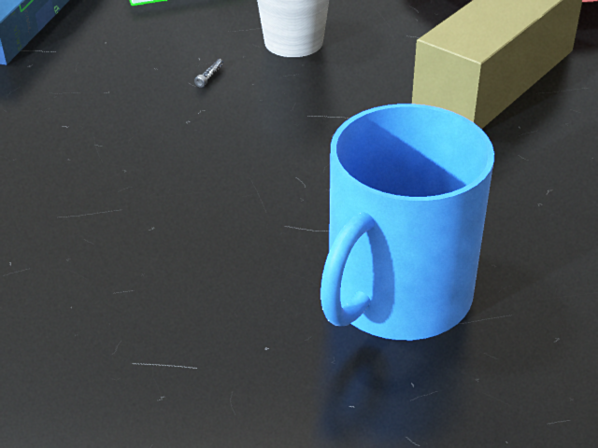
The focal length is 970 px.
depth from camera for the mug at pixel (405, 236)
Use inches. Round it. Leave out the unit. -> 20
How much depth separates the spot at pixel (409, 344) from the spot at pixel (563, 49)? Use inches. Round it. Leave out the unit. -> 9
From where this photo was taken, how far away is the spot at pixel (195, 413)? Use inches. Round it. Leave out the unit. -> 20
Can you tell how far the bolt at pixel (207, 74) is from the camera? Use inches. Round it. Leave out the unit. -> 29
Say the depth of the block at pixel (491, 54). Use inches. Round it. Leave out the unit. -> 26
